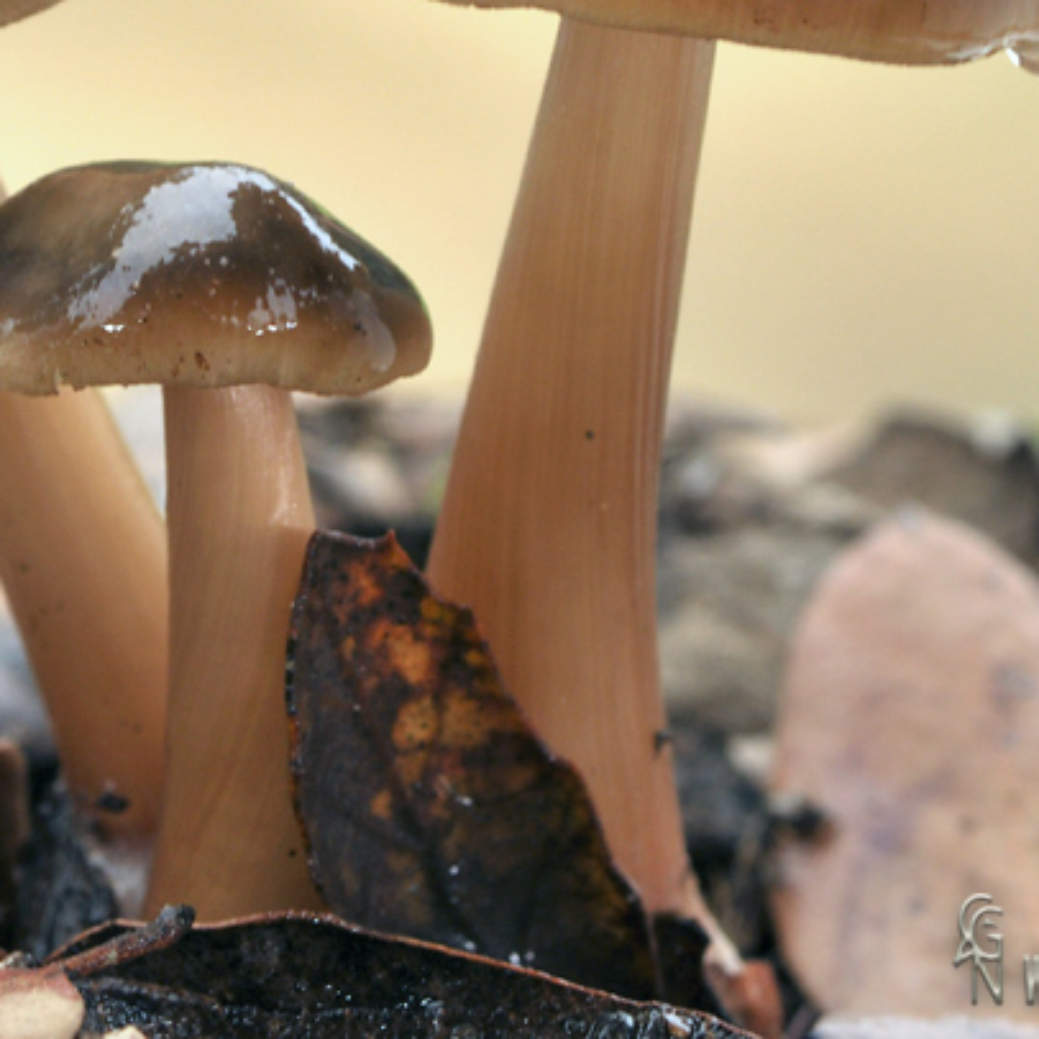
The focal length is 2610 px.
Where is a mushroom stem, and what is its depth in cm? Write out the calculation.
Position in the image: (582, 433)
Edge pixels: (597, 26), (643, 902)
Span in pixels = √((643 - 597)² + (902 - 26)²) = 877 px
True span ≈ 4.8 cm
Distance = focal length × true span / span in pixels = 2610 × 4.8 / 877 = 14.3 cm
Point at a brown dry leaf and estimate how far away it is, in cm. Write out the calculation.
Position in the image: (955, 779)
Edge pixels: (884, 528), (1012, 968)
Span in pixels = √((1012 - 884)² + (968 - 528)²) = 458 px
True span ≈ 3.0 cm
Distance = focal length × true span / span in pixels = 2610 × 3.0 / 458 = 17.1 cm
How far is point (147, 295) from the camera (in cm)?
12.7
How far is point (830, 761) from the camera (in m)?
0.173
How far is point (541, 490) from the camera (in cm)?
14.4
